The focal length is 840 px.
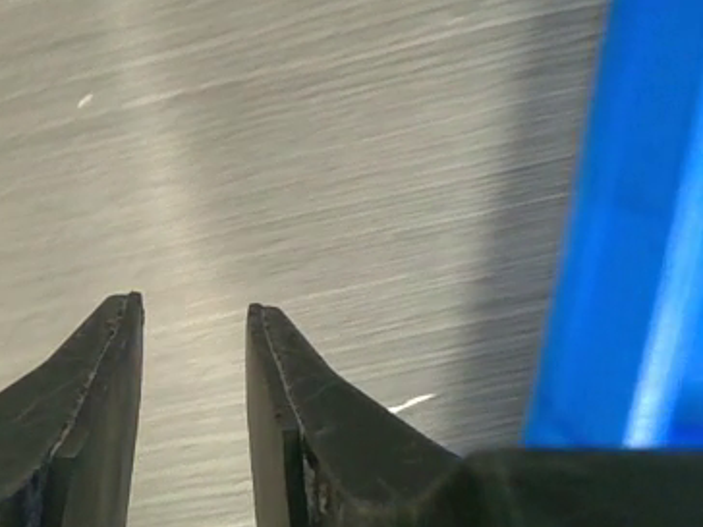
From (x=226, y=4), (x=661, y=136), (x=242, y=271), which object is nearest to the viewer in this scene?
(x=661, y=136)

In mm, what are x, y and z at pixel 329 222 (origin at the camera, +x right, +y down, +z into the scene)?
(-9, -15, 311)

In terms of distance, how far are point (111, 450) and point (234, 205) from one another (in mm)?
205

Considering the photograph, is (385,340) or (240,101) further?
(385,340)

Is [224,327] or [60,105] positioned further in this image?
[224,327]

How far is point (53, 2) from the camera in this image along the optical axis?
283mm

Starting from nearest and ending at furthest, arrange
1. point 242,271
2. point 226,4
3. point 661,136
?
point 661,136 → point 226,4 → point 242,271

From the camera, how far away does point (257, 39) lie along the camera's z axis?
0.965 feet

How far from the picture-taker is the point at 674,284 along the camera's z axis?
237 millimetres

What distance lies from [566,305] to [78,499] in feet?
0.838

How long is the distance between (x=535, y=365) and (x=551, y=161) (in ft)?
0.252

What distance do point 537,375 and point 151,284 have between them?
14.8 cm

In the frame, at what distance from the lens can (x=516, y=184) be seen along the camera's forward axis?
0.315 metres

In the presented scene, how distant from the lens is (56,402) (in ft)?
0.299

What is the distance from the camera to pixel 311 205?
309mm

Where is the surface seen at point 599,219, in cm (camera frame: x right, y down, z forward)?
(8.1, -1.5, 29.9)

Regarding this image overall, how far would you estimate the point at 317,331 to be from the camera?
32.0cm

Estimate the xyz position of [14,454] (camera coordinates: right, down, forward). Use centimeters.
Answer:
(-3.2, 1.8, 7.6)

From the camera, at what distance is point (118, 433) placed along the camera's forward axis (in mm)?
118

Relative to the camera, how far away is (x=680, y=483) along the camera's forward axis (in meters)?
0.036

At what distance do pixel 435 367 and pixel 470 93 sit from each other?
0.337 ft

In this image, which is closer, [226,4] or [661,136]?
[661,136]

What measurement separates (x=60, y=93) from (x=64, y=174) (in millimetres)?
30
